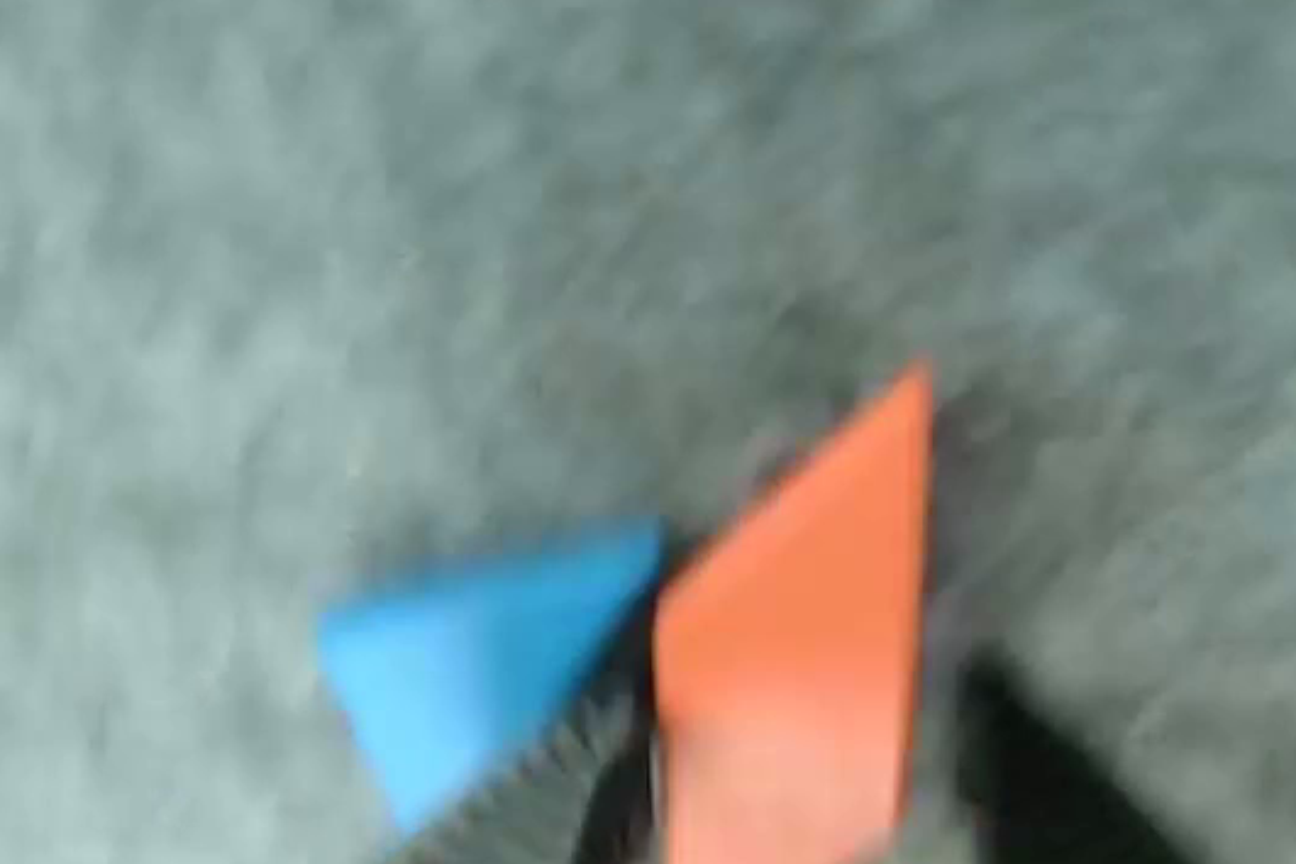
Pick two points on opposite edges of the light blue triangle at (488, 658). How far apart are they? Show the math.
Physical size ≈ 3.3 cm
Endpoints: (351, 729), (660, 572)
Size in the image = sqrt((660 - 351)^2 + (729 - 572)^2) = 347 px
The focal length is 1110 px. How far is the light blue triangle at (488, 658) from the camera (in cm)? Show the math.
Distance = focal length * physical size / size in the image = 1110 * 3.3 / 347 = 10.6 cm
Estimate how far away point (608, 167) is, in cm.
9.3
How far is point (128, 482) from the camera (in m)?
0.106
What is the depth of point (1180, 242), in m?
0.095
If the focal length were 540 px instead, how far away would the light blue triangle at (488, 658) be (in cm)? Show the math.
Distance = focal length * physical size / size in the image = 540 * 3.3 / 347 = 5.1 cm
